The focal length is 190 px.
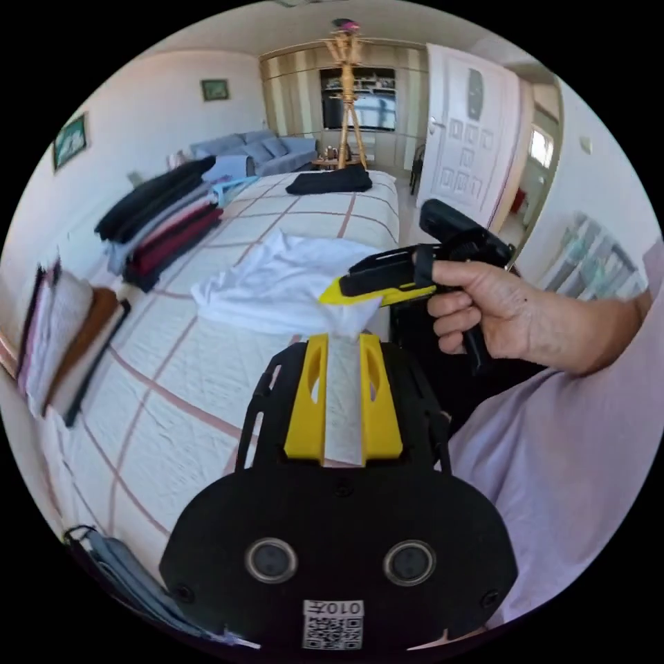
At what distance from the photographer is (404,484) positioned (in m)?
0.046

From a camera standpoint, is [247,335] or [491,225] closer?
[247,335]

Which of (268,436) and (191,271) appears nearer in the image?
(268,436)

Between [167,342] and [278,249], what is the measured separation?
29.5cm

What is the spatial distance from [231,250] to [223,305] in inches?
7.99

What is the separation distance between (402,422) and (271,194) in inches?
36.86

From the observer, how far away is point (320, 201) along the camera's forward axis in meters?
0.560

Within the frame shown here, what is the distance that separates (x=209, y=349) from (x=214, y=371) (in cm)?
4.3

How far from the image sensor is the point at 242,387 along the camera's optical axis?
0.756 ft

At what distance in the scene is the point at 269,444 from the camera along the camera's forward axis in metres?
0.063

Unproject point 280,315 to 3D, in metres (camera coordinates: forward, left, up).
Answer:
(0.291, 0.086, 0.037)

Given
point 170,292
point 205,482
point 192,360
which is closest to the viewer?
point 205,482

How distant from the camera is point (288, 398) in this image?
8.0 cm

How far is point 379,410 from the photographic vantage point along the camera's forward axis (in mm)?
75

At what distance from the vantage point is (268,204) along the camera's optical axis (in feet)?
1.941

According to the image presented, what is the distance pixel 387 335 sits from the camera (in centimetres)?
35.5

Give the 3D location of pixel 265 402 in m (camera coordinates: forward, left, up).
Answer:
(0.078, 0.030, -0.028)

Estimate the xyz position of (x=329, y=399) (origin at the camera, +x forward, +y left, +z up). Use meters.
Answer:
(0.225, 0.008, -0.072)

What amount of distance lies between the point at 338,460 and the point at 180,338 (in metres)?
0.323

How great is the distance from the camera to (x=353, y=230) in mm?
442

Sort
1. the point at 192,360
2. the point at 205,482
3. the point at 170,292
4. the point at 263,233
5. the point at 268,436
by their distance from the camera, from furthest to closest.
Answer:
the point at 263,233, the point at 170,292, the point at 192,360, the point at 205,482, the point at 268,436

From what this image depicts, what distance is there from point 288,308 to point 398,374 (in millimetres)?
241

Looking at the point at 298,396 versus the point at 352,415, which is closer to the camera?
the point at 298,396
